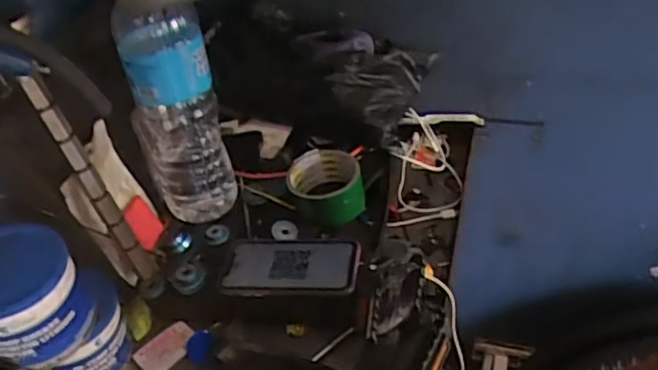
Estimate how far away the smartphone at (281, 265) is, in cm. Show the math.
Opposite edges: (224, 270), (357, 270)
True size across the line of sight ~ 14.7 cm
Size in pixels = 357 - 224 = 133 px
Focal length ~ 630 px
Distance = focal length * true size / size in pixels = 630 * 14.7 / 133 = 69.6 cm
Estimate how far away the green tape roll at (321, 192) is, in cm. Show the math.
Opposite edges: (287, 188), (364, 188)
True size across the line of sight ~ 9.2 cm
Size in pixels = 364 - 287 = 77 px
Distance = focal length * true size / size in pixels = 630 * 9.2 / 77 = 75.3 cm
